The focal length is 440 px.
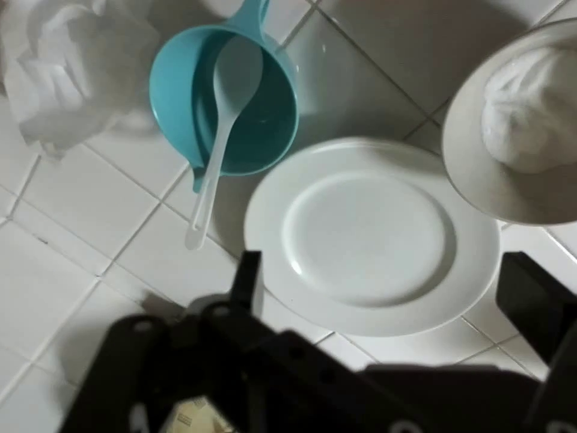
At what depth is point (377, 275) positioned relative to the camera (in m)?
0.40

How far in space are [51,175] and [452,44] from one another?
1.202 ft

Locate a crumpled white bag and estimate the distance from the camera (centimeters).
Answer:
(76, 72), 32.7 centimeters

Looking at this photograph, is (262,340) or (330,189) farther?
(330,189)

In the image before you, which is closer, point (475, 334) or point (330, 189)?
point (330, 189)

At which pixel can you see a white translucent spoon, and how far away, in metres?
[229, 111], 0.317 metres

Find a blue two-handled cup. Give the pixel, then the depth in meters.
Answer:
(274,120), 0.323 meters

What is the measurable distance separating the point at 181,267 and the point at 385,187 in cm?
23.2

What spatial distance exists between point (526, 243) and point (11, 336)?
1.492 ft

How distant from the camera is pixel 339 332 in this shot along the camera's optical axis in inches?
16.86

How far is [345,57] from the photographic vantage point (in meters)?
0.30

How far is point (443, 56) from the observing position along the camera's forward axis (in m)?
0.29

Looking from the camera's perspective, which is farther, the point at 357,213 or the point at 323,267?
the point at 323,267

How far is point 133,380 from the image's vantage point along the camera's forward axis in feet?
0.30

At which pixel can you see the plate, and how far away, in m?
(366, 240), 0.377 m

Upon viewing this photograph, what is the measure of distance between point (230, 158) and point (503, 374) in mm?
254

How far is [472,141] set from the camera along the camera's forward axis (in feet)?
0.93

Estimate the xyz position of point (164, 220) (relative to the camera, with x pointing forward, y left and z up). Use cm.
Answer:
(42.6, 11.9, -0.4)

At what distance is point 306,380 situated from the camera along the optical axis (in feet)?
0.27

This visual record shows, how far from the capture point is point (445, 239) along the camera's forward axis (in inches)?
14.10

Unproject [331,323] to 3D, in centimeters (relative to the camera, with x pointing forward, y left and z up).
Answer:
(42.7, -4.2, -10.4)
